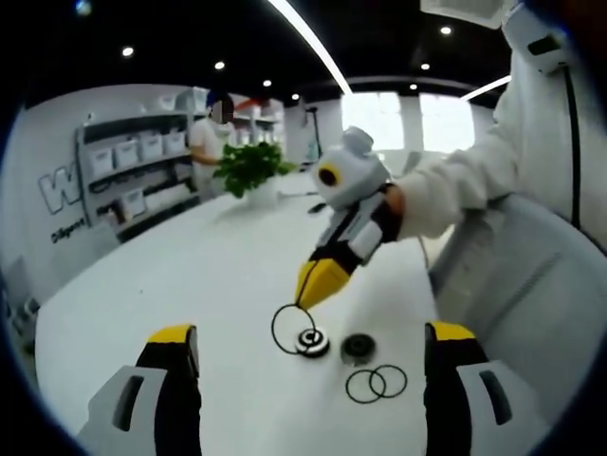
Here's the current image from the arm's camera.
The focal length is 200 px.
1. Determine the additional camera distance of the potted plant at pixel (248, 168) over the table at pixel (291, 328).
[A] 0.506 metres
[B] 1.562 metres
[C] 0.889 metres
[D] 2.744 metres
[A]
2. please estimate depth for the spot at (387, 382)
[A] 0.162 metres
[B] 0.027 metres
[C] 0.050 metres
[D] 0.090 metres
[A]
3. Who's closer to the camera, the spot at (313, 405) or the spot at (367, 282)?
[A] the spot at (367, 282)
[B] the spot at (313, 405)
[B]
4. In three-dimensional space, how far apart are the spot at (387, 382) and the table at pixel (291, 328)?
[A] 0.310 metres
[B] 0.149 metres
[B]
